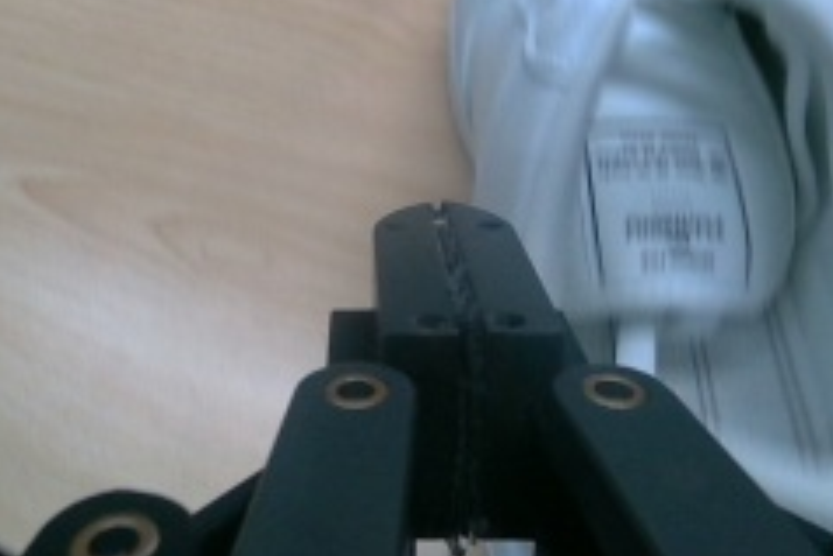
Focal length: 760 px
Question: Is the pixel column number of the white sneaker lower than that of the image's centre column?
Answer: no

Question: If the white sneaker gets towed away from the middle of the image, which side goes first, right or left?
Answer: right

